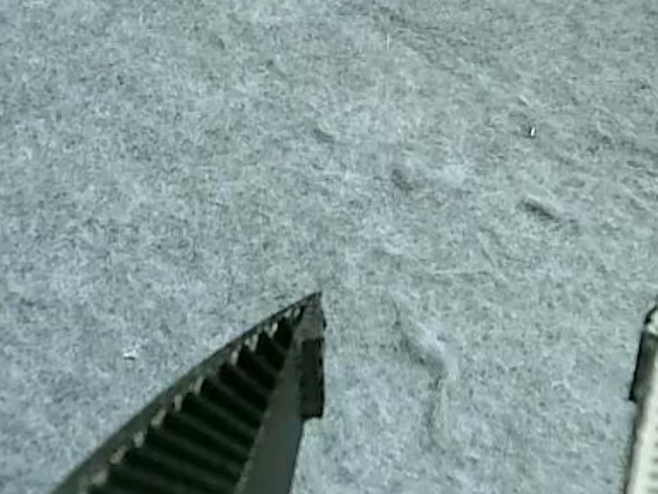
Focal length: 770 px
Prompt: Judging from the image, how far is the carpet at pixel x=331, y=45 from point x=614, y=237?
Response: Around 9.6 cm.

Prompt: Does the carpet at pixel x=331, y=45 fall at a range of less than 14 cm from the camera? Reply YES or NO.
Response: NO.

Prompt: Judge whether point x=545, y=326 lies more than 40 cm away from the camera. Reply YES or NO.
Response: NO.

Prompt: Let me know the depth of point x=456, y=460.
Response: Around 17.8 cm.

